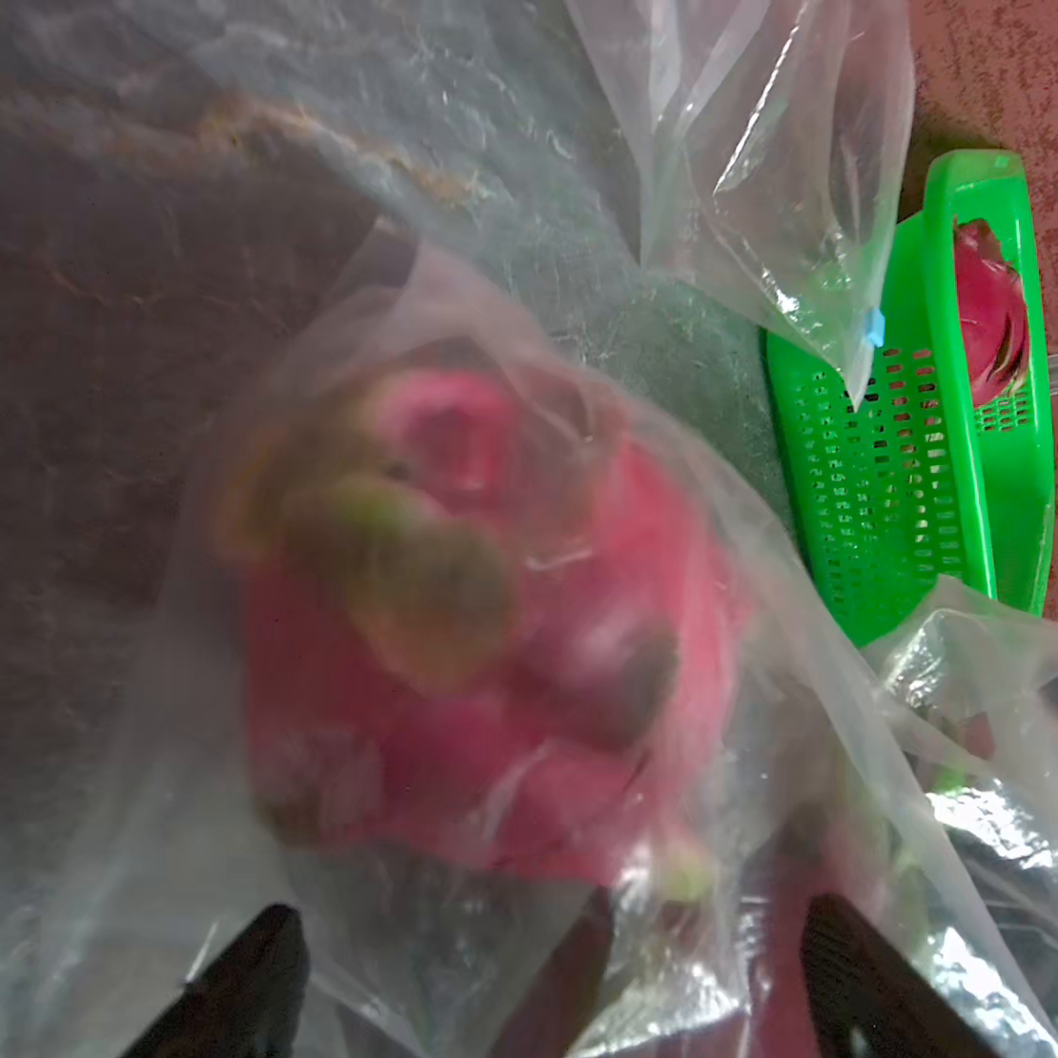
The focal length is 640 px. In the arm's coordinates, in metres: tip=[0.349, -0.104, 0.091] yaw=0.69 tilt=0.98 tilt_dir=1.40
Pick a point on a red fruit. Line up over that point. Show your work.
Red fruit: pixel (990, 292)
Spot straight below the gripper: (294, 828)
Offset right in the picture ≈ 0.360 m
Offset up in the picture ≈ 0.228 m
Picture right, in the arm's axes = (cos(yaw), sin(yaw)) = (cos(0.69), sin(0.69)) = (0.771, 0.637)
Picture up, in the arm's axes = (-sin(yaw), cos(yaw)) = (-0.637, 0.771)
Move = offset right * picture right + offset up * picture up = 0.360 * (0.771, 0.637) + 0.228 * (-0.637, 0.771) = (0.132, 0.405) m
New position = tip + move = (0.349, -0.104) + (0.132, 0.405) = (0.481, 0.301) m
Length of the move = sqrt(0.132^2 + 0.405^2) = 0.426 m
Lined up to begin with (within 0.02 m)? 0.426 >= 0.02, so no
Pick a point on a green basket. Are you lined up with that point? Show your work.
Green basket: pixel (920, 478)
Spot straight below the gripper: (294, 828)
Offset right in the picture ≈ 0.267 m
Offset up in the picture ≈ 0.112 m
Picture right, in the arm's axes = (cos(yaw), sin(yaw)) = (cos(0.69), sin(0.69)) = (0.771, 0.637)
Picture up, in the arm's axes = (-sin(yaw), cos(yaw)) = (-0.637, 0.771)
Move = offset right * picture right + offset up * picture up = 0.267 * (0.771, 0.637) + 0.112 * (-0.637, 0.771) = (0.135, 0.256) m
New position = tip + move = (0.349, -0.104) + (0.135, 0.256) = (0.484, 0.152) m
Length of the move = sqrt(0.135^2 + 0.256^2) = 0.289 m
Lined up (within 0.02 m)? 0.289 >= 0.02, so no
